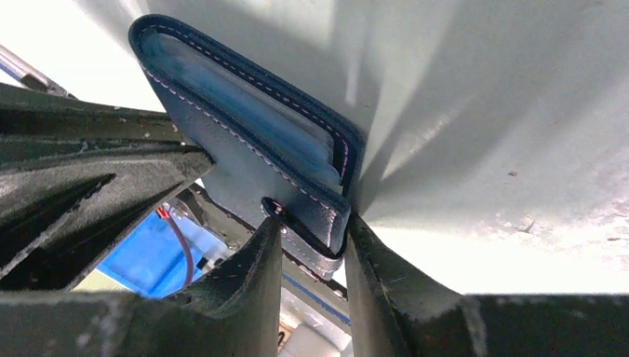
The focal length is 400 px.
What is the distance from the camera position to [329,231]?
0.121 metres

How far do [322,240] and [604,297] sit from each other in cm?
10.2

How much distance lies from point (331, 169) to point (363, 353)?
45 mm

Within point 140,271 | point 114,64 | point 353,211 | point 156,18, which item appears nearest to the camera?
point 156,18

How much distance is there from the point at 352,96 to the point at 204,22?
1.76 inches

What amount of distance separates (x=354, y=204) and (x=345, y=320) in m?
0.211

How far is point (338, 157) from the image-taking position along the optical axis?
0.105 meters

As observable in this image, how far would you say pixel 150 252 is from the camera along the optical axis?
61.1 centimetres

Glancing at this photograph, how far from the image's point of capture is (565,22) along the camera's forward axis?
0.049 metres

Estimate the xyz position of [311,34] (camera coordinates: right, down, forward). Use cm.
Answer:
(-0.1, -2.9, 8.1)

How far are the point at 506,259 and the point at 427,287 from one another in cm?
3.7

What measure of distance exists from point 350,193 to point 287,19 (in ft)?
0.192

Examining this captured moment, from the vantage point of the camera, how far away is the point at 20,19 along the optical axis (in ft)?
0.720

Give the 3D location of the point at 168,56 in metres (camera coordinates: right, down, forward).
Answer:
(-0.041, -0.034, 0.111)

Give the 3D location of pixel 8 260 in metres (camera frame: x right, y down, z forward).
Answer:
(-0.097, 0.026, 0.126)

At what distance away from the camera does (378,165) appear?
0.106 metres

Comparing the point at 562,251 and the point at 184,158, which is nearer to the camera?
the point at 562,251

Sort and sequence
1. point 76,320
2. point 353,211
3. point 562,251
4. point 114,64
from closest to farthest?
point 76,320 < point 562,251 < point 353,211 < point 114,64

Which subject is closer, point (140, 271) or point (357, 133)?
point (357, 133)

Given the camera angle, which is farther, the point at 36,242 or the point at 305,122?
the point at 36,242

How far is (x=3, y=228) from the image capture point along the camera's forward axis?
128 millimetres

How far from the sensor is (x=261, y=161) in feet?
0.374

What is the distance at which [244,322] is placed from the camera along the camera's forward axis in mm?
63
